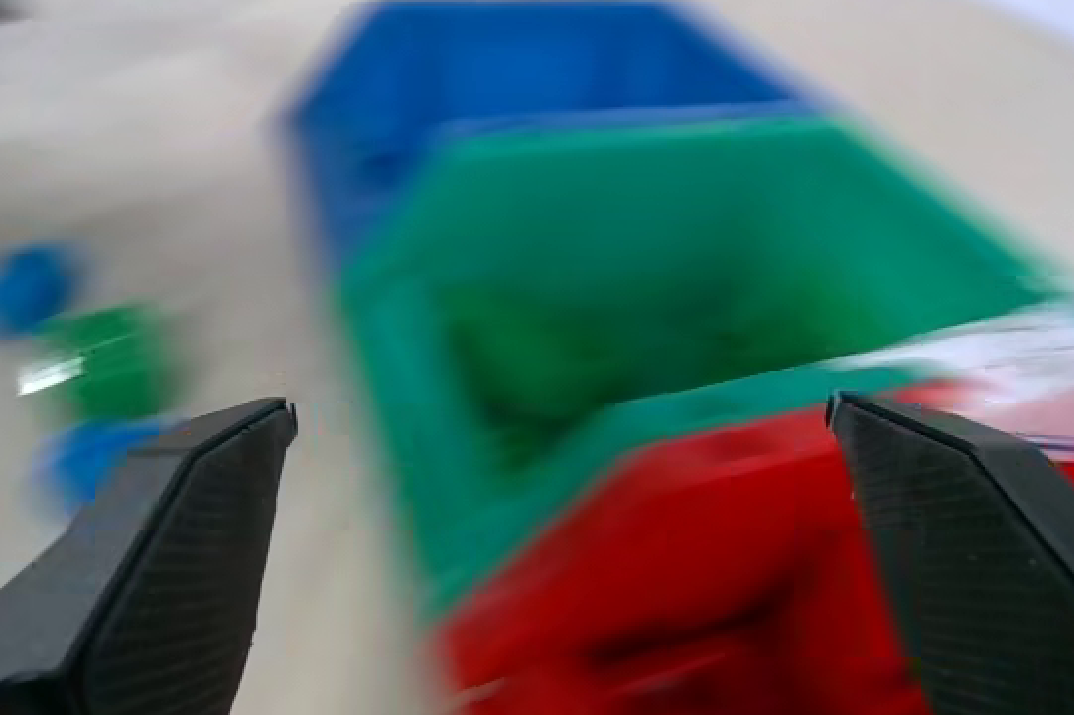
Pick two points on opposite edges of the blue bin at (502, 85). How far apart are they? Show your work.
Actual size ≈ 17.9 cm
Edges: (299, 152), (700, 22)
Size in the image = √((700 - 299)² + (152 - 22)²) = 422 px
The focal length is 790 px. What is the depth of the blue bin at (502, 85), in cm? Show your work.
Depth = focal length · actual size / size in the image = 790 · 17.9 / 422 = 33.5 cm
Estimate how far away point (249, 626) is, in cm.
8.2
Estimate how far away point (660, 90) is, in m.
0.367
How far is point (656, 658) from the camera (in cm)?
17.4
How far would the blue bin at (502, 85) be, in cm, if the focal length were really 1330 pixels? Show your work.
Depth = focal length · actual size / size in the image = 1330 · 17.9 / 422 = 56.4 cm
